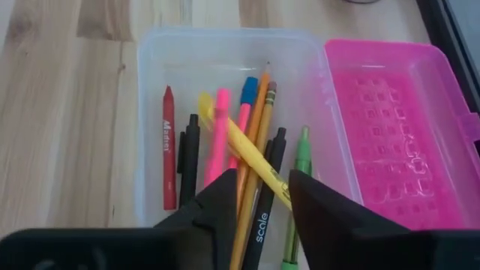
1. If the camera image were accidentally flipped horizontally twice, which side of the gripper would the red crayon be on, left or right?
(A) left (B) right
(A)
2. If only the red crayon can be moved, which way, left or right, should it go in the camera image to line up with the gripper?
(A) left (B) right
(B)
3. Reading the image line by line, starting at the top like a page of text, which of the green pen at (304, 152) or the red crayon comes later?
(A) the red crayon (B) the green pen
(B)
